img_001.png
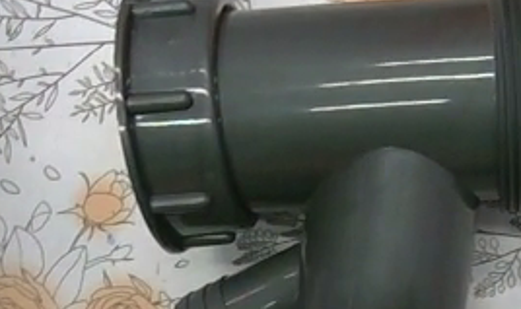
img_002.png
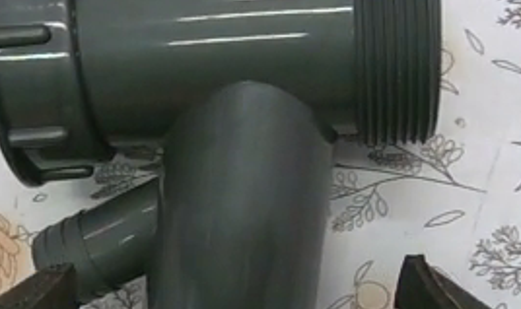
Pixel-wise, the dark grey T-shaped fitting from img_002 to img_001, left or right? right
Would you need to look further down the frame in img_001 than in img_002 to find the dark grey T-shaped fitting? yes
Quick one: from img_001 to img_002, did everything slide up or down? up
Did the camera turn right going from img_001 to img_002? yes
